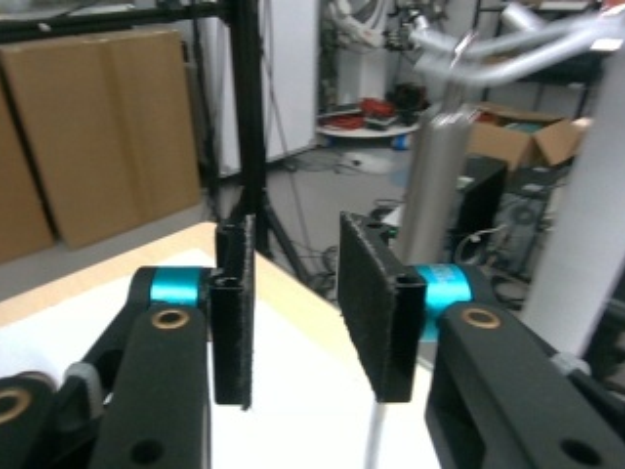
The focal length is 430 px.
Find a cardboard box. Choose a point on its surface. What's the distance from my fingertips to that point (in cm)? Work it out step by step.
Where the fingertips would meet: pixel (288, 258), depth ≈ 11.2 cm
Cardboard box: pixel (96, 85), depth ≈ 183.1 cm
Forward = object depth − fingertip depth = 183.1 − 11.2 = 171.9 cm
Right of the fingertips ≈ -69.2 cm
Down from the fingertips ≈ -64.9 cm
Straight-line distance = √(forward² + right² + down²) = √(171.9² + (-69.2)² + (-64.9)²) = 196.3 cm
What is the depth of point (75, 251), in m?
2.056
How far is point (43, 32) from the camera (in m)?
1.155
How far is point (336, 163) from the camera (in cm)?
282.7
